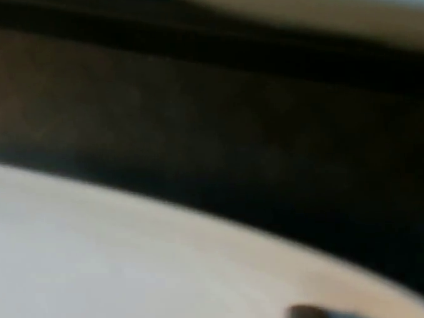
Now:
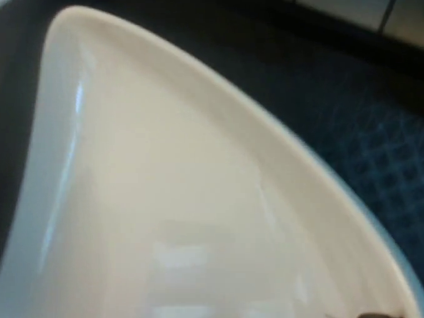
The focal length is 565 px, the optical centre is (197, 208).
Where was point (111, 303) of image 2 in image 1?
out of view
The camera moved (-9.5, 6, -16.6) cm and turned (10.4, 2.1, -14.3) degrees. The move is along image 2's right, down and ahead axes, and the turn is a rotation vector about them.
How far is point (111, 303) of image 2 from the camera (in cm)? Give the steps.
In image 1: out of view, so can't triangulate
Depth: about 28.0 cm
